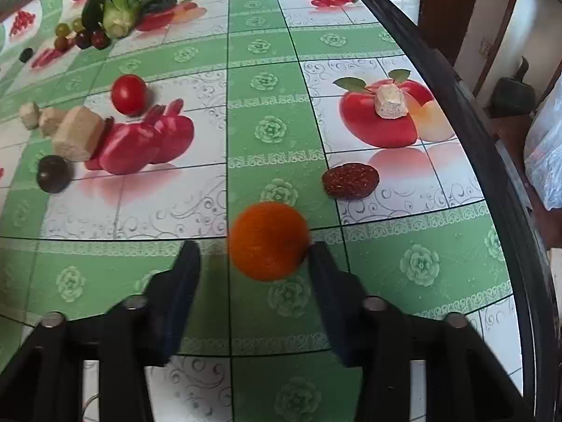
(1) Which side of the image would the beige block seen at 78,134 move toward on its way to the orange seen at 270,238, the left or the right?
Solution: right
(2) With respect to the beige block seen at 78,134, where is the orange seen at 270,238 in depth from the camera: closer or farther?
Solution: closer
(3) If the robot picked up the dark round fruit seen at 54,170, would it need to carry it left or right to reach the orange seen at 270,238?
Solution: right
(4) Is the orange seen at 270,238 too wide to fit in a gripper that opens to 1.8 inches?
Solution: No
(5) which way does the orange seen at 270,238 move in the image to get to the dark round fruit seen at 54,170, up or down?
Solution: up
